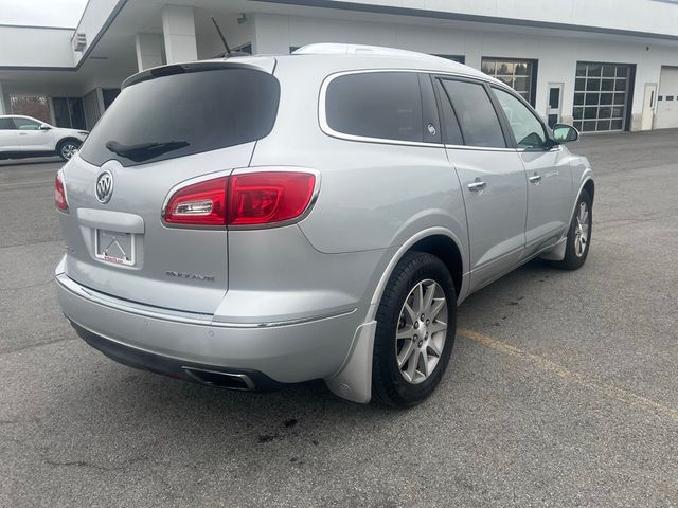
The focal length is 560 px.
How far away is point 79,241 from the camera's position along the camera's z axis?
2891 mm

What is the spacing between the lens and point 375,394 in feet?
9.30

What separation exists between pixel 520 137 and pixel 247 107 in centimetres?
251

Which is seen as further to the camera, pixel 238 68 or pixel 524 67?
pixel 524 67

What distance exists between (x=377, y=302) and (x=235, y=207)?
2.71 feet

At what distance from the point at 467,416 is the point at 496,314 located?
5.16 ft

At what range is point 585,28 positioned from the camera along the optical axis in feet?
74.3

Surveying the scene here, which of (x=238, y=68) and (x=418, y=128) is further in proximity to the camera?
(x=418, y=128)

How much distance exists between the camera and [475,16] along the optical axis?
19.0 m

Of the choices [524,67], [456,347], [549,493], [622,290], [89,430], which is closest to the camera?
[549,493]

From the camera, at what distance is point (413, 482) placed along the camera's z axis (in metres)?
2.44

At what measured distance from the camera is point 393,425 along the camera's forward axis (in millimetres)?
2865

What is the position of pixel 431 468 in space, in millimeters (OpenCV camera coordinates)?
(419, 970, 2518)

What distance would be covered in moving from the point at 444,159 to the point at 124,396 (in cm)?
231

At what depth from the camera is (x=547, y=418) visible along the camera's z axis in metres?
2.87

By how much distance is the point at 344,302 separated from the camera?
249 cm

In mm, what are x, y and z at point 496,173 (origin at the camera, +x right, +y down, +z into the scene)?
(1029, -530, 3641)

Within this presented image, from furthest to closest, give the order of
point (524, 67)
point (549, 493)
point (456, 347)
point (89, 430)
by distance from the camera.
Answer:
1. point (524, 67)
2. point (456, 347)
3. point (89, 430)
4. point (549, 493)

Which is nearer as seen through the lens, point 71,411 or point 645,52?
point 71,411

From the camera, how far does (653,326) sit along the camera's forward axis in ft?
13.1

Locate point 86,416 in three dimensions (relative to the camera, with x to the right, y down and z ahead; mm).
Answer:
(-1388, 894, 3059)

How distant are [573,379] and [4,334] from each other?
160 inches

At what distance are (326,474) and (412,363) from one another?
2.54ft
